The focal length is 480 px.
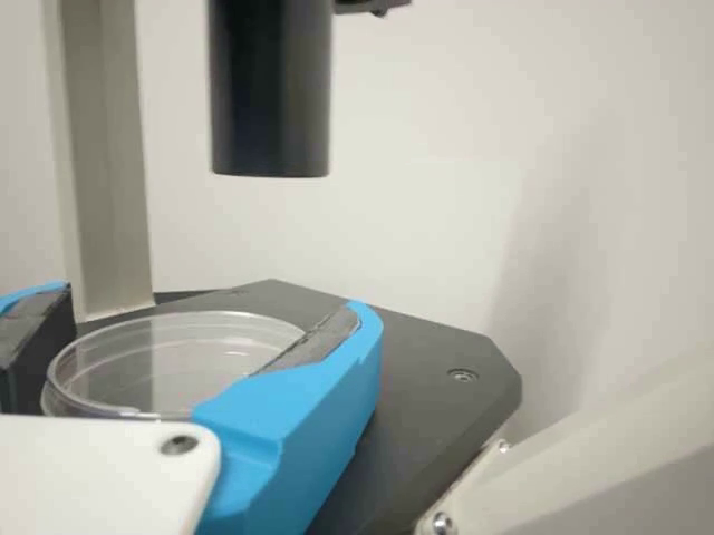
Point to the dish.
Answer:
(167, 358)

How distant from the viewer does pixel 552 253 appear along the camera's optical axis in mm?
628

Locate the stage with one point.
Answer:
(424, 378)

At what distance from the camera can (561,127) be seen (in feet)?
1.97

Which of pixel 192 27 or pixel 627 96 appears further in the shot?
pixel 192 27

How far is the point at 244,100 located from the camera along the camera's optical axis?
0.17 m

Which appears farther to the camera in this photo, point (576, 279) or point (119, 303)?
point (576, 279)

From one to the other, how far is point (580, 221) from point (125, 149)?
20.98 inches

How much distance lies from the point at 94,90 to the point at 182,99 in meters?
0.64

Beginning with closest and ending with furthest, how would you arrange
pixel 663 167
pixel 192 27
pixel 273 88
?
1. pixel 273 88
2. pixel 663 167
3. pixel 192 27

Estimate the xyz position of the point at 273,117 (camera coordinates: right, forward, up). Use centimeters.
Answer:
(-2.8, 17.1, 5.3)

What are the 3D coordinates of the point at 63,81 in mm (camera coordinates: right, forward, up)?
(-139, 237, 90)

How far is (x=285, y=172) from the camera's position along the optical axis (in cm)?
17.6

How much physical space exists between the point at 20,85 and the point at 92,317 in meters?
0.81

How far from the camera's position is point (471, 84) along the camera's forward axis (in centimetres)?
63.1

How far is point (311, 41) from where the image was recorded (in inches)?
6.73

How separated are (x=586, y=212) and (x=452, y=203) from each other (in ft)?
0.54

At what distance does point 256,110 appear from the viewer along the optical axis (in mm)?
170

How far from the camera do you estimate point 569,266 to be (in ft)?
2.04
